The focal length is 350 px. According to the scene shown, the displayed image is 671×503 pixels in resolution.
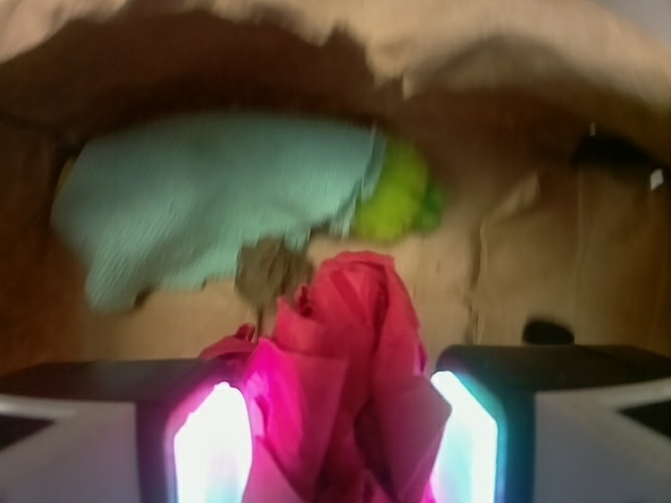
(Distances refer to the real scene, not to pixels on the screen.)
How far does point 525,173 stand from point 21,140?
0.208 metres

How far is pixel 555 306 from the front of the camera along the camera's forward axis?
165 mm

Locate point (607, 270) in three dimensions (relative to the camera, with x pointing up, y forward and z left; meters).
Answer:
(-0.008, 0.159, -0.125)

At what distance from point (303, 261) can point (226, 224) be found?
0.118ft

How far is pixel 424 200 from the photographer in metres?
0.139

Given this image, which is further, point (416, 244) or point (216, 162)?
point (416, 244)

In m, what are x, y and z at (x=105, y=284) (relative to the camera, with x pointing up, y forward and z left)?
(-0.013, 0.132, 0.091)

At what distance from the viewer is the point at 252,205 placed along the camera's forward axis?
0.137 m

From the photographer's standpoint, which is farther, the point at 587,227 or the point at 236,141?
the point at 587,227

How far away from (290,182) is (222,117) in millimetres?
33

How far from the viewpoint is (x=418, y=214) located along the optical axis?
5.52 inches

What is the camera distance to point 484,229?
0.164 metres

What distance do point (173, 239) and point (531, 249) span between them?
0.157 meters

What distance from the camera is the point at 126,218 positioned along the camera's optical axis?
0.127 meters

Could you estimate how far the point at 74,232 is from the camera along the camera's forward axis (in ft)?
0.425

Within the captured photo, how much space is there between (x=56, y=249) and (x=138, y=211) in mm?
55

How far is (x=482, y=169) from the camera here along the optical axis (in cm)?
16.1

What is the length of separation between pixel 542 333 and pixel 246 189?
14.9 centimetres

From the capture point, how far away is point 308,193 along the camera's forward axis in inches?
4.94

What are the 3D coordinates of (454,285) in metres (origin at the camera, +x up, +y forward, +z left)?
(-0.016, 0.167, -0.056)

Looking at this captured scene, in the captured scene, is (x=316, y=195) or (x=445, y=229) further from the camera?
(x=445, y=229)
